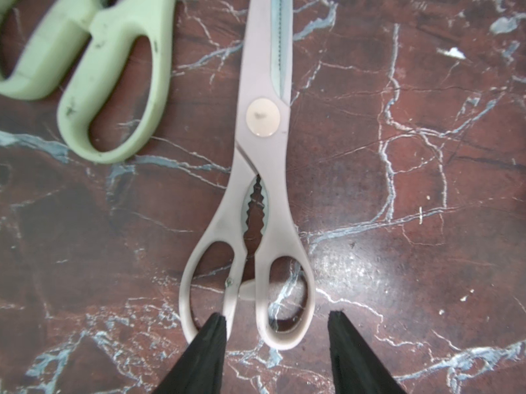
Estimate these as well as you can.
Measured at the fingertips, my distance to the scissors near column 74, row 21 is 0.148m.
